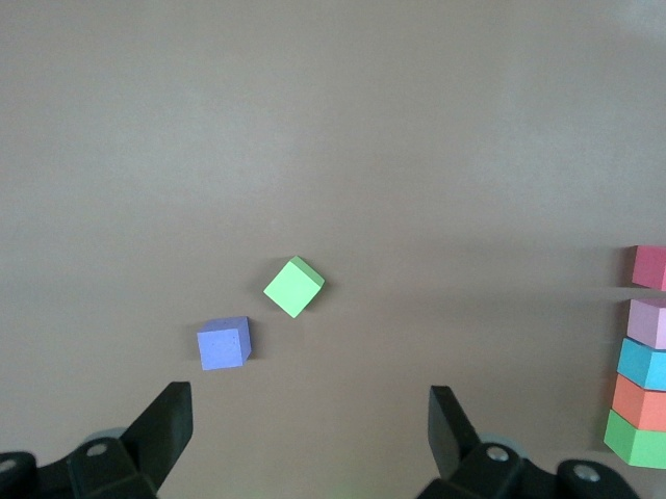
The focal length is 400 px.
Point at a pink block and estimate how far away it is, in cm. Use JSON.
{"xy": [650, 257], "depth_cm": 59.8}
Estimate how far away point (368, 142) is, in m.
0.60
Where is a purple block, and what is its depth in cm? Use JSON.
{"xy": [223, 338], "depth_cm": 59.4}
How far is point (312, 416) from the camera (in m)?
0.68
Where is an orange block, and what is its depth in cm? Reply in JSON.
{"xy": [641, 405], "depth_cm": 59.8}
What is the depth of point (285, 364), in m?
0.66
